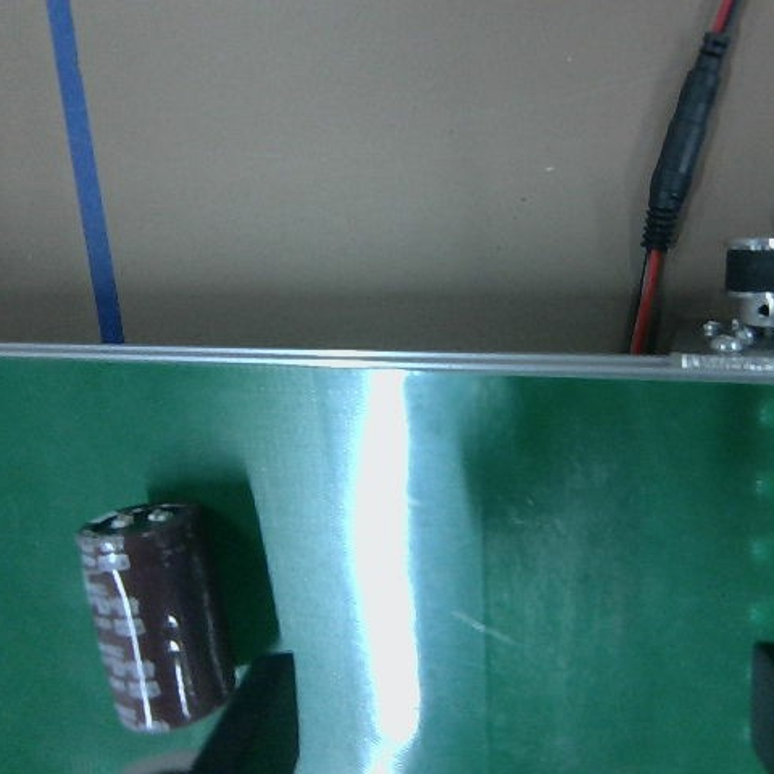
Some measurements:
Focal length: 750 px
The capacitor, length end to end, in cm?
5.9
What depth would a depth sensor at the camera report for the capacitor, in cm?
19.1
